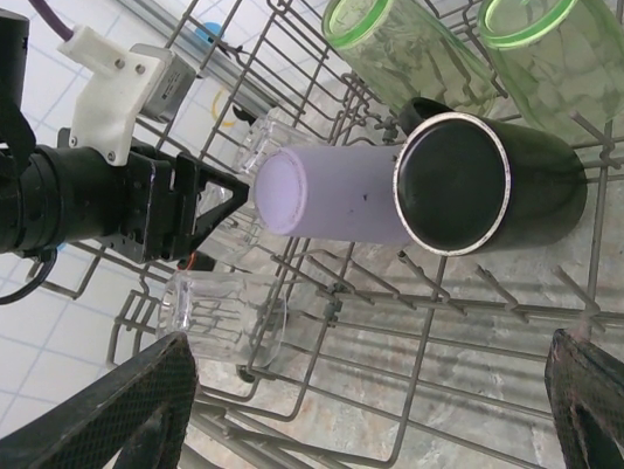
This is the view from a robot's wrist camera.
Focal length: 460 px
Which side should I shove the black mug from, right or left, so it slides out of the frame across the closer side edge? left
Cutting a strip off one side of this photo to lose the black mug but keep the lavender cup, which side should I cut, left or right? right
